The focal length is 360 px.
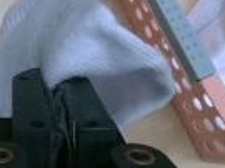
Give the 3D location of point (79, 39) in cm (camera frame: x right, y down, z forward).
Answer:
(-1.1, -1.4, 11.5)

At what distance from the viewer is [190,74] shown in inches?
8.69

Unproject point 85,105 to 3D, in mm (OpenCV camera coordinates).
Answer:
(-7, 6, 95)

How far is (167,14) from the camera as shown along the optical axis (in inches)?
8.58

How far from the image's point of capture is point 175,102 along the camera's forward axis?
0.291 m

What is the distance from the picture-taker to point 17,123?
8.4cm

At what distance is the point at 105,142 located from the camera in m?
0.085

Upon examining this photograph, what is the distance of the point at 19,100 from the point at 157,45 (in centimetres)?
19.1

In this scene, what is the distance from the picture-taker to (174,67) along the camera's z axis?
0.879 ft

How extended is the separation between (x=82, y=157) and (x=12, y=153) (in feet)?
0.059

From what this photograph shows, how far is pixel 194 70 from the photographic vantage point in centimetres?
21.6

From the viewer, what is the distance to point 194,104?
0.263 meters

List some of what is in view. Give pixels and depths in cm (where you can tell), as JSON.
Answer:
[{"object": "pink basket", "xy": [164, 7], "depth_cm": 21.8}, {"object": "white sock", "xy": [69, 30]}]

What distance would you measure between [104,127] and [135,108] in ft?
0.185
